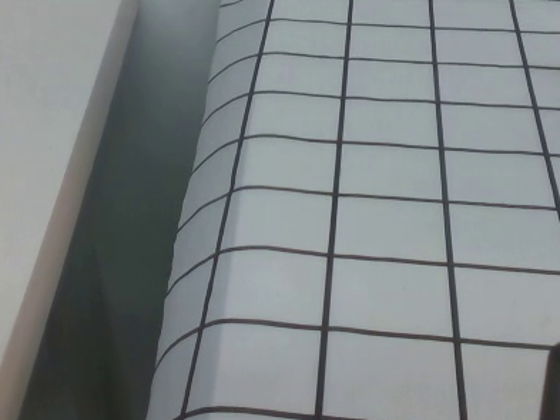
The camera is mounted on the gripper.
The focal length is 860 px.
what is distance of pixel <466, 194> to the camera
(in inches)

It's roughly 14.5 inches from the lens.

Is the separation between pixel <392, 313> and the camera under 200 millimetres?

nope

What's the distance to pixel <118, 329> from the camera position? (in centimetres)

76.0 centimetres or so.

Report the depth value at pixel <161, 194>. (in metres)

0.662 metres from the camera.

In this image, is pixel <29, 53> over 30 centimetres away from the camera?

yep

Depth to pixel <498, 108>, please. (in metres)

Its depth is about 0.417 metres.

